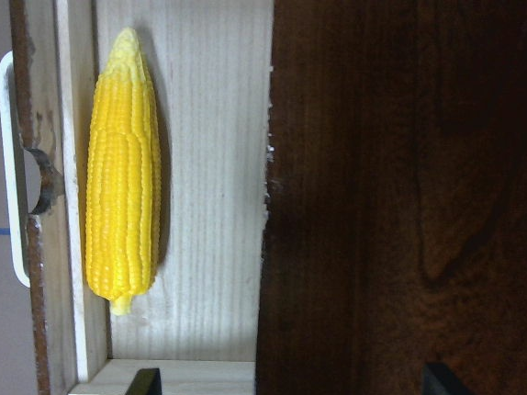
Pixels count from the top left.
**Suppose the image were accidentally flipped top-to-bottom. On which side of centre would the corn then be, right or left?**
Left

**Would turning the camera left swing it toward or away from the corn?**
Toward

